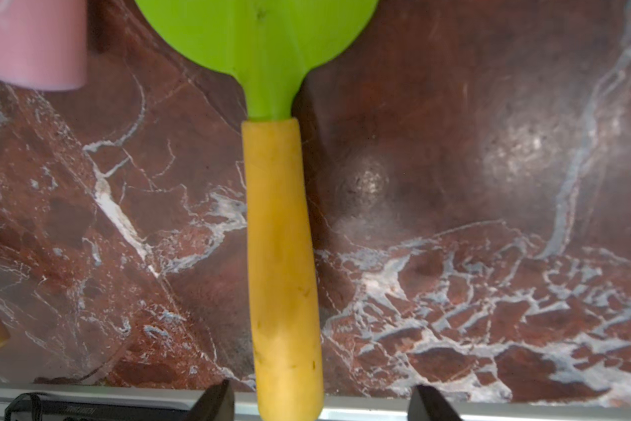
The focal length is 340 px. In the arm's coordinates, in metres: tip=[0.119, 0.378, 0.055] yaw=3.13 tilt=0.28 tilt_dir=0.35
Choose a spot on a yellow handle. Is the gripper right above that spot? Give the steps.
Yellow handle: at (282, 276)
Going straight down, the gripper lands at: (352, 280)
Error right in the picture ≈ -0.019 m
Error up in the picture ≈ 0.021 m
Picture right, in the arm's axes = (cos(yaw), sin(yaw)) = (cos(3.13), sin(3.13)) = (-1.000, 0.012)
Picture up, in the arm's axes = (-sin(yaw), cos(yaw)) = (-0.012, -1.000)
Move = error right × picture right + error up × picture up = -0.019 × (-1.000, 0.012) + 0.021 × (-0.012, -1.000) = (0.019, -0.021) m
New position = tip + move = (0.119, 0.378) + (0.019, -0.021) = (0.138, 0.357) m
Distance to move = √(0.019² + (-0.021)²) = 0.028 m
Lined up (within 0.02 m)? 0.028 ≥ 0.02, so no
